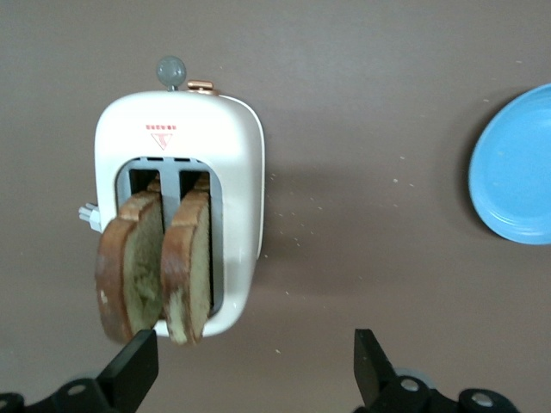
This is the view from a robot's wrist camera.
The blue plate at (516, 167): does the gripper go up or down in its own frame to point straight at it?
Up
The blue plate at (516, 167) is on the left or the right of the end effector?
Right
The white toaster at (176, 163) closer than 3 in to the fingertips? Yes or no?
No
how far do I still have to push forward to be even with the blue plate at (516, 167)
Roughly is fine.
0.26 m
